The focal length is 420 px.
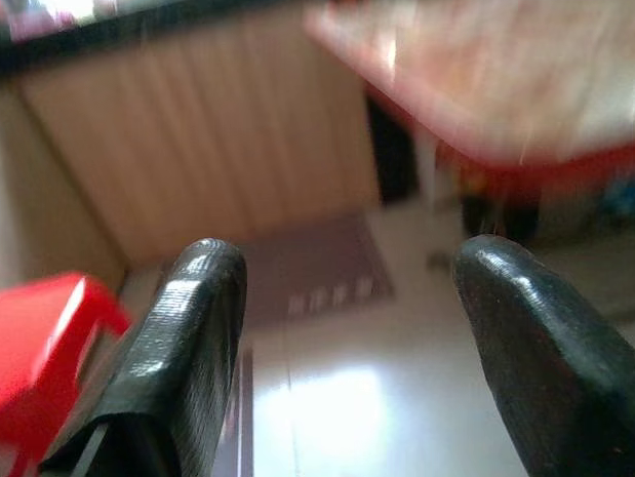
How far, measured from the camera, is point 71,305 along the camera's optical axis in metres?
0.672

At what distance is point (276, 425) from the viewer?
0.908m

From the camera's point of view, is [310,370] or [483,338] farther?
[310,370]

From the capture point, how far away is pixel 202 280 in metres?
0.078

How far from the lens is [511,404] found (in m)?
0.078

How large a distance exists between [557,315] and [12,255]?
128.8 centimetres

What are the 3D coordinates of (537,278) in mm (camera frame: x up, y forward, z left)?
(-7, 75, -40)

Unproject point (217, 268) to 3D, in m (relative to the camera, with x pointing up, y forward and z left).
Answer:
(-0.006, 0.085, 0.020)

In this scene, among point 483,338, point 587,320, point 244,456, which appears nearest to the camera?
point 587,320

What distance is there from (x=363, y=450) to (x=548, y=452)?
2.821ft

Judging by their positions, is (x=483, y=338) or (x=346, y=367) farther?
(x=346, y=367)

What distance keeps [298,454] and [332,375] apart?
0.631 feet

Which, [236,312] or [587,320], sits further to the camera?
[236,312]

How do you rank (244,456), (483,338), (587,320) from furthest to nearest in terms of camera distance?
(244,456) > (483,338) > (587,320)

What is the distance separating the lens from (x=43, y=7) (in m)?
1.127

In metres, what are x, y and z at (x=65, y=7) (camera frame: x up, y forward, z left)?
(0.625, 1.124, 0.683)

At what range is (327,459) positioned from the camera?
0.832 meters

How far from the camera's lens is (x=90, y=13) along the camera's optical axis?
3.626ft

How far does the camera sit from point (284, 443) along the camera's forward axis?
872mm

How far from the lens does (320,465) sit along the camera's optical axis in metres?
0.826
